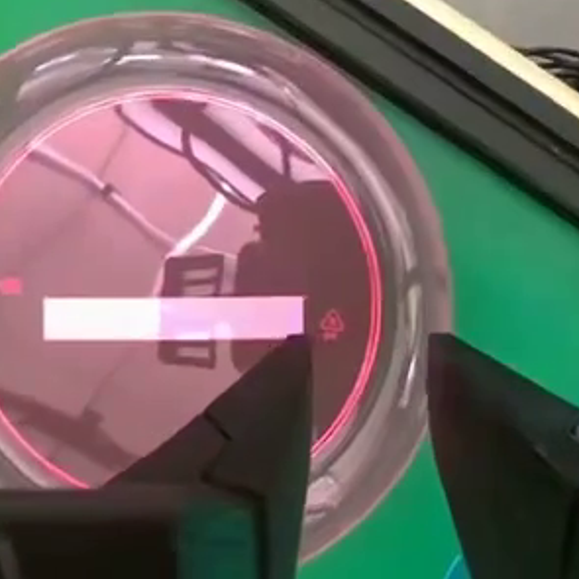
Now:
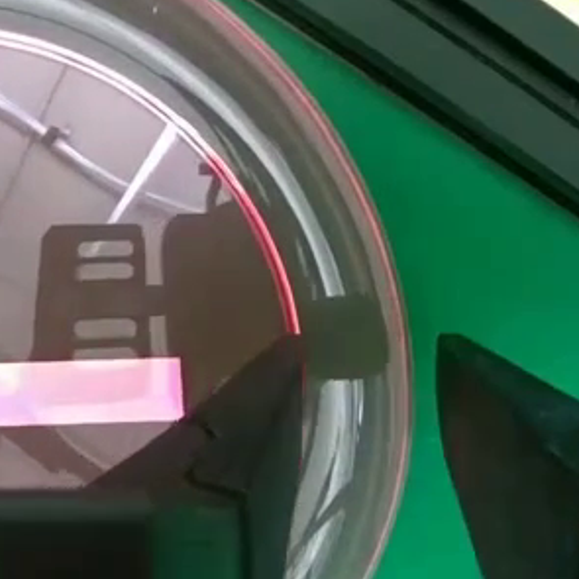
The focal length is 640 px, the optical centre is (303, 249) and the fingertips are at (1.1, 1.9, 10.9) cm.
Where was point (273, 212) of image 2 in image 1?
[361, 203]
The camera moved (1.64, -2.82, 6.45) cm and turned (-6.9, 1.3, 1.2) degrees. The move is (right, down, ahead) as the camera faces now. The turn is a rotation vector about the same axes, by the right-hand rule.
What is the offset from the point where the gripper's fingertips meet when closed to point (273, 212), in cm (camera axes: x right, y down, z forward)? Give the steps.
Match in image 1: (361, 203)
Lens distortion: small
Without the rotation = (361, 203) rotated by (6.9, -1.3, -1.2) degrees = (345, 124)
Parallax in y = 124 - 212 = -88 px
Pixels from centre = 124 - 249 = -125 px
Depth = (focal length * move down - pixels from centre * move ahead) / parallax = (640 * (-2.82) - (-125) * 6.45) / (-88) = (-1804.8 - (-806.25)) / (-88) = -998.55 / (-88) = 11.3 cm
Right of the camera = (x - centre x) * depth / focal length = (273 - 303) * 11.3 / 640 = -0.5 cm
Down from the camera = (y - centre y) * depth / focal length = (212 - 249) * 11.3 / 640 = -0.7 cm
From the fingertips = (right, down, depth) - fingertips = (-0.5, -0.7, 11.3) - (1.1, 1.9, 10.9) = (-1.6, -2.6, 0.4) cm
Between the fingers? no
